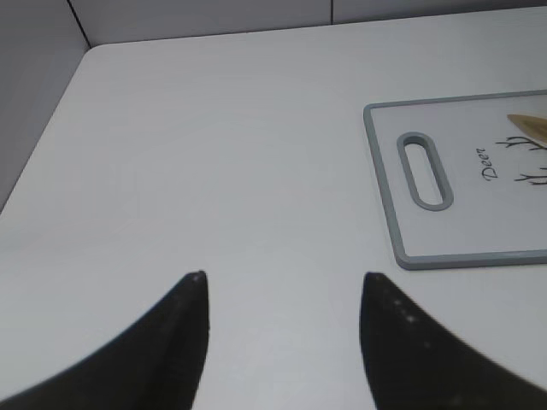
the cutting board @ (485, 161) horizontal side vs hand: right
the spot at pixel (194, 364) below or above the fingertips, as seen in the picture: below
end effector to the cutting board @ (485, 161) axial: 0.327 m
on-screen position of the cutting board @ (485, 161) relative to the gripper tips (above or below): above
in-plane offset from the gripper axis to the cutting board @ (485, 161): right 0.215 m, down 0.053 m
